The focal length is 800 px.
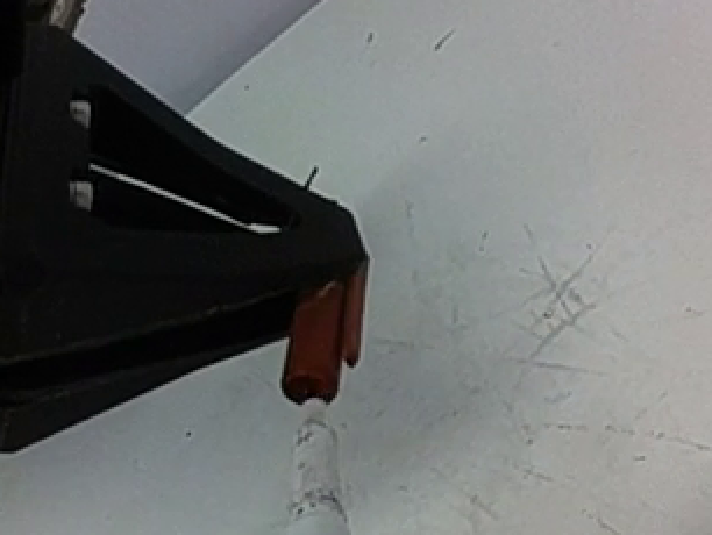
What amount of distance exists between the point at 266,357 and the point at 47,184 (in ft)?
0.88

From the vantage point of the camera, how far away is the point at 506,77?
18.97 inches

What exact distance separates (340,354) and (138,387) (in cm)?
4.0

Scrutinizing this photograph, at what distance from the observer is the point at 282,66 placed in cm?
58.9

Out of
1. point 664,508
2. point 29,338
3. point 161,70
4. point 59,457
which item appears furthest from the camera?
point 161,70

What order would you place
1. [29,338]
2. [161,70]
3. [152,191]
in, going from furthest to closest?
[161,70] > [152,191] > [29,338]

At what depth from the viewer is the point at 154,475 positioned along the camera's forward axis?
354mm

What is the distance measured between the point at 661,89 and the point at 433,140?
0.447 ft

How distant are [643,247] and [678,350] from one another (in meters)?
0.06

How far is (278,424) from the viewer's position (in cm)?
35.2

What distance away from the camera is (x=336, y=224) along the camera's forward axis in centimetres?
16.8

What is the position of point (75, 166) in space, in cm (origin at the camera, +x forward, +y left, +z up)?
(12.8, 4.7, 1.7)

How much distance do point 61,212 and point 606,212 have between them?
1.006 ft

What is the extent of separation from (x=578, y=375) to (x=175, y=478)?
0.598ft

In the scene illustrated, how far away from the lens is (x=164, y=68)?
23.60 inches

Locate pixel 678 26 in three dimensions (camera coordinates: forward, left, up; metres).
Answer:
(0.465, -0.204, 0.152)

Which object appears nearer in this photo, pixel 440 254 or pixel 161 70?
pixel 440 254

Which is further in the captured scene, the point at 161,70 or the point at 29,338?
the point at 161,70

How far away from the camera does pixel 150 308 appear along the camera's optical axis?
13.1 centimetres

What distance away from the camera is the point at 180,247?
13.5 centimetres

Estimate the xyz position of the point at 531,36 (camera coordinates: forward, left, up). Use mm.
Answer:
(507, -116, 152)

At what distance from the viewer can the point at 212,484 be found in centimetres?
33.9

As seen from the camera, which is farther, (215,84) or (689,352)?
(215,84)
